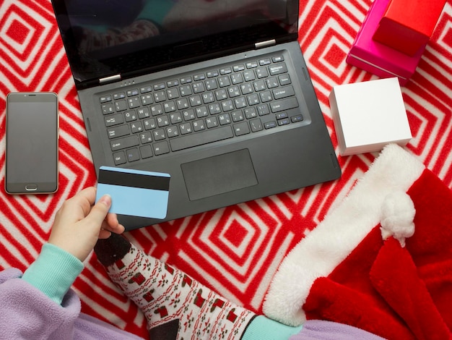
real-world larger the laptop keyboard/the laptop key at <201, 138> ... laptop keyboard
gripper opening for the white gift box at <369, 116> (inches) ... 4
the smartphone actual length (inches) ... 6
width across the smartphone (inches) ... 3
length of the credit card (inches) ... 4
